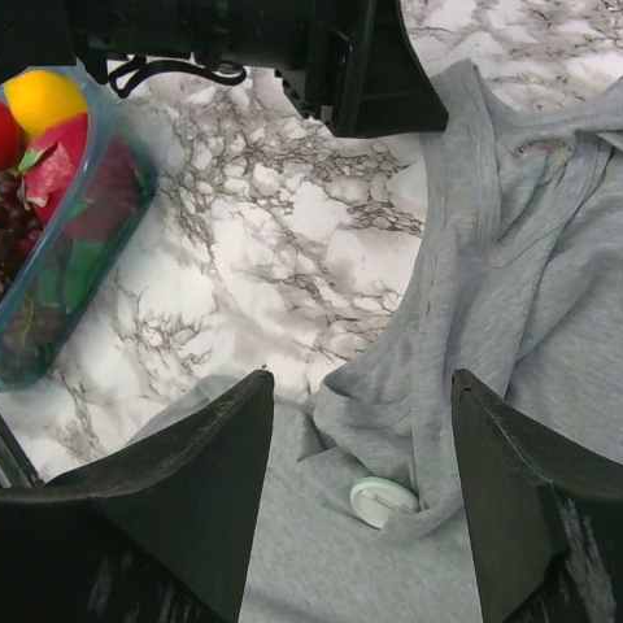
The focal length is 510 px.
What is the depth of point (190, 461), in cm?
8.4
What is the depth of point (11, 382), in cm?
51.9
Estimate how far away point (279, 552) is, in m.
0.350
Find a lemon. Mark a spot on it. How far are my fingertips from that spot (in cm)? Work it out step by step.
Where the fingertips would meet: at (360, 381), depth ≈ 14.9 cm
Lemon: at (42, 97), depth ≈ 48.0 cm
Forward = object depth - fingertip depth = 48.0 - 14.9 = 33.1 cm
Right of the fingertips ≈ -31.7 cm
Down from the fingertips ≈ -22.6 cm
Total distance = sqrt(forward^2 + right^2 + down^2) = sqrt(33.1^2 + (-31.7)^2 + (-22.6)^2) = 51.1 cm
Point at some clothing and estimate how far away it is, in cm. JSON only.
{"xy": [595, 275], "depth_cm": 28.0}
